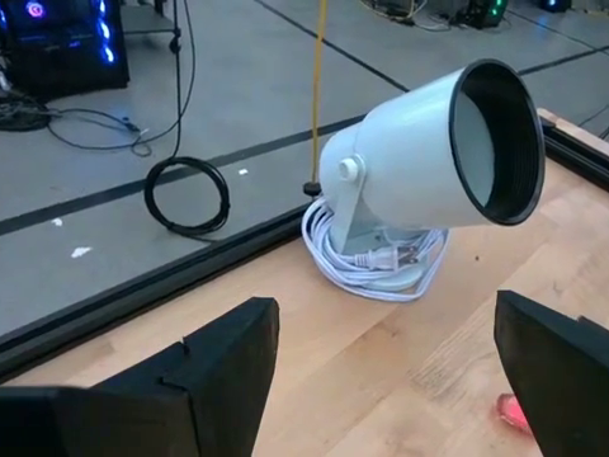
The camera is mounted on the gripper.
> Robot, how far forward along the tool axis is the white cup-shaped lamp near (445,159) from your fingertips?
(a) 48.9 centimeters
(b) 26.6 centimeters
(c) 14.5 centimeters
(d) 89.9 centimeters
c
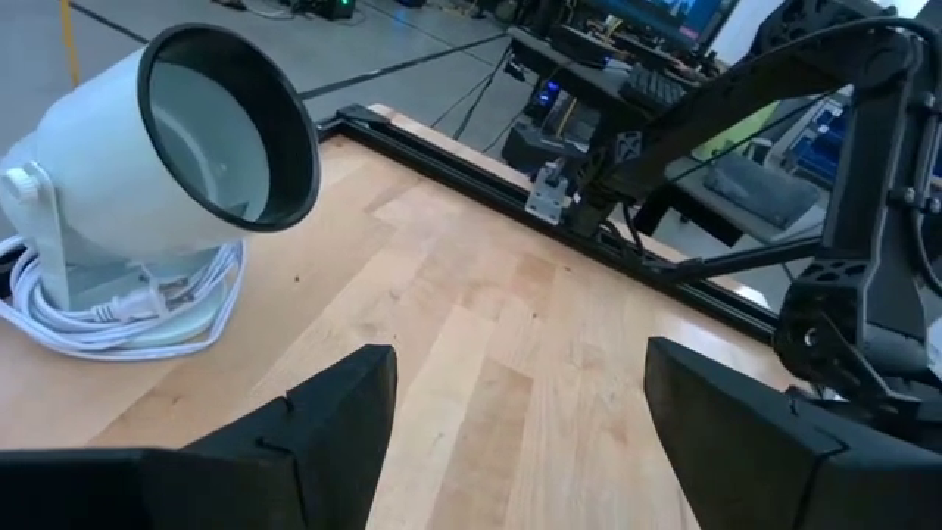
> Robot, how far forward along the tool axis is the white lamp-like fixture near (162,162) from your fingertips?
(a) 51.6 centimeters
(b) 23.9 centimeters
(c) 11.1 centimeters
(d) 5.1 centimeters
c
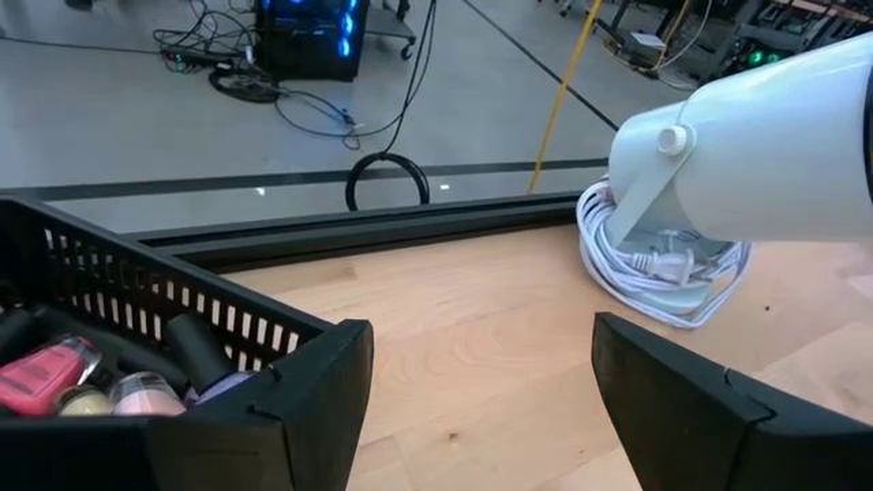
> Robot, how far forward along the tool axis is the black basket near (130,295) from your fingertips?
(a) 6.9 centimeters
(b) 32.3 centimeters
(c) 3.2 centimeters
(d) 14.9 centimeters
a
